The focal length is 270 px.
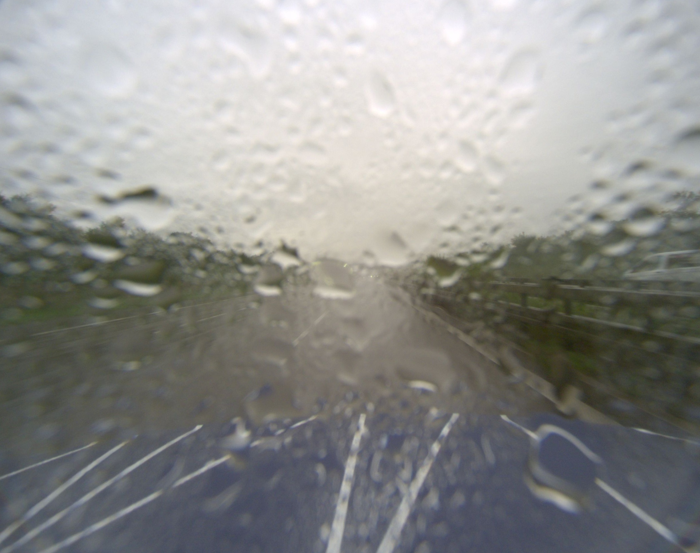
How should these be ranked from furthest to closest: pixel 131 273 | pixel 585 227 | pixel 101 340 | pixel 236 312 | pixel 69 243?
pixel 585 227
pixel 131 273
pixel 69 243
pixel 236 312
pixel 101 340

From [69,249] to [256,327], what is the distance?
2068cm

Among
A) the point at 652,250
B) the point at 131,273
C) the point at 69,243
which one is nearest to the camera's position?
the point at 69,243

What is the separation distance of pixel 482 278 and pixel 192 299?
21130mm

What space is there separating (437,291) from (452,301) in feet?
7.76

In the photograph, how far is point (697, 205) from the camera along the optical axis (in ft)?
72.8

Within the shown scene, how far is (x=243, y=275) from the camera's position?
41.7m

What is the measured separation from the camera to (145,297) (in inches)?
845

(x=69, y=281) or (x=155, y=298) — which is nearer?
(x=69, y=281)

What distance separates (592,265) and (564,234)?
10293 millimetres

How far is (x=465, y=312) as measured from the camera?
911cm

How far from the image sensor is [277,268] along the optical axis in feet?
204

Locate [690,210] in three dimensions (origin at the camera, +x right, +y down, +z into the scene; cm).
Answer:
(3118, -599, 2341)

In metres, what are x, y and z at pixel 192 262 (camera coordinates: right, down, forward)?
(-18.15, -1.58, 32.79)

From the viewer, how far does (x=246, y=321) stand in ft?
34.3

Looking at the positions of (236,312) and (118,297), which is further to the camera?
(118,297)

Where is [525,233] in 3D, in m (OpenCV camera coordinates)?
(31.99, -7.69, 48.12)

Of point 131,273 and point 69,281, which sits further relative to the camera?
point 131,273

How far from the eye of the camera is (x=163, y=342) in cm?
744

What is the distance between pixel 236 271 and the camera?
41.0 metres

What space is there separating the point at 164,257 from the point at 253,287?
1273 cm

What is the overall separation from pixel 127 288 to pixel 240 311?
13.5 m

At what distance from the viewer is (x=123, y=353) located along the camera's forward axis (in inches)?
257
